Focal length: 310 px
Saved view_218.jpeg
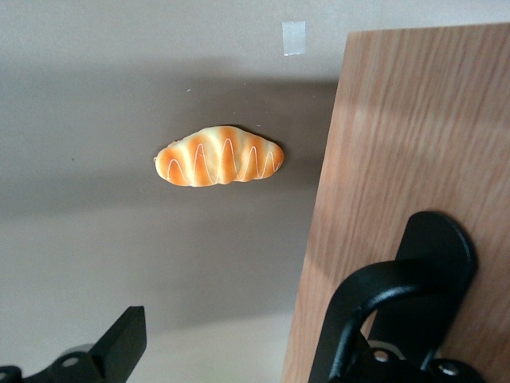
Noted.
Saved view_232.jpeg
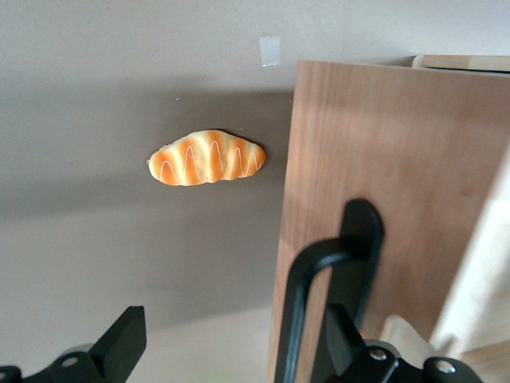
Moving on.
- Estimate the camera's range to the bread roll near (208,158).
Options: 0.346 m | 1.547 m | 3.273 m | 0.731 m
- 0.346 m
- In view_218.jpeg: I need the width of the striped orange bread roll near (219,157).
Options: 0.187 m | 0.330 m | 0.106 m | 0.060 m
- 0.060 m
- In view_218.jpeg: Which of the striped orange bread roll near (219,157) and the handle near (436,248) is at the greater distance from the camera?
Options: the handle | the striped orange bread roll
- the striped orange bread roll
